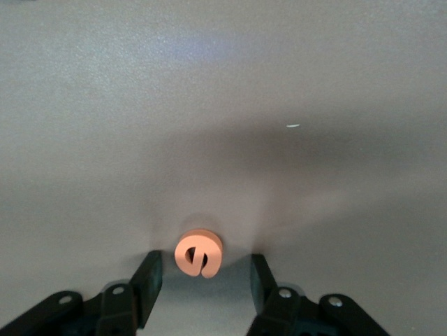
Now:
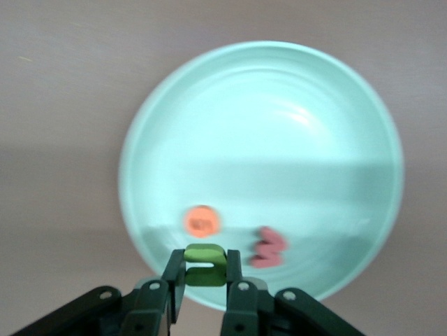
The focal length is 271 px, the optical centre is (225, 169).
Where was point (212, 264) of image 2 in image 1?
moved
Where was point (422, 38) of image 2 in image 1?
out of view
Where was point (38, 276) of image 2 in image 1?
[374, 134]
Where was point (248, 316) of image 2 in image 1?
on the gripper
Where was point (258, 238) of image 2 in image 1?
out of view
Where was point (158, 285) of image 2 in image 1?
on the gripper
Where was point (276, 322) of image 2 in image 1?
on the gripper
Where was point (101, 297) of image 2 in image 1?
on the gripper
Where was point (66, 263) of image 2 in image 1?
[421, 97]
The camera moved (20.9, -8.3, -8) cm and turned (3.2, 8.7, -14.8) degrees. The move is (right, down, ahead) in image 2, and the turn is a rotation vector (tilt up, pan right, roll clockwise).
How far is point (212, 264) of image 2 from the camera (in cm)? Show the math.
Match in image 1: it moved, so can't triangulate
Depth ~ 14.4 cm
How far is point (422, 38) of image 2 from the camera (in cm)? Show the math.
Match in image 1: out of view, so can't triangulate
Depth ~ 20.3 cm
